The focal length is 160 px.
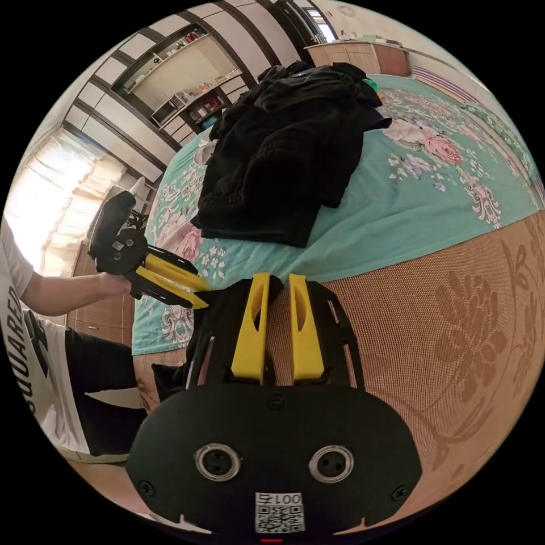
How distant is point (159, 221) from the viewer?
1.417 ft

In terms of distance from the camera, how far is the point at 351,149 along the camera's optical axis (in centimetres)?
19.5

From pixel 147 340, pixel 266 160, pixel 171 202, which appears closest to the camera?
pixel 266 160

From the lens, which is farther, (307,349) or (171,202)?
(171,202)

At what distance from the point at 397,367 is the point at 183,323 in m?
0.34

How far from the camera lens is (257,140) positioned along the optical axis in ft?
0.83

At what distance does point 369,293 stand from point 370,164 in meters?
0.22

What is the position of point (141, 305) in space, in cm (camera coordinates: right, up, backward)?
(-34.9, -7.2, -33.3)

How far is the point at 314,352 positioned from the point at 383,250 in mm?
169

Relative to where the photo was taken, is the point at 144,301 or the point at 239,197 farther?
the point at 144,301

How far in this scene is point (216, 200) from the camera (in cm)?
21.5

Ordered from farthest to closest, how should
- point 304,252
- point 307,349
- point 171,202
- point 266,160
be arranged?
point 171,202 → point 304,252 → point 266,160 → point 307,349

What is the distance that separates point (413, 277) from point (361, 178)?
0.17 metres

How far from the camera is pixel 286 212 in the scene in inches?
8.10

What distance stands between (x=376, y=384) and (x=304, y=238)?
205mm

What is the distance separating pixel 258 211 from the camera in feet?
0.68

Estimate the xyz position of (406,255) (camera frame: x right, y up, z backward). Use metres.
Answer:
(0.167, 0.029, -0.156)

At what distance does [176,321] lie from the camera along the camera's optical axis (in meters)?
0.27

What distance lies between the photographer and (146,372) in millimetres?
275

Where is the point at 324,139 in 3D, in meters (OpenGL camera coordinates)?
(0.071, 0.193, -0.164)

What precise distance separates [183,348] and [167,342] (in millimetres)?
53

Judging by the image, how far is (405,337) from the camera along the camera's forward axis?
5.42 inches
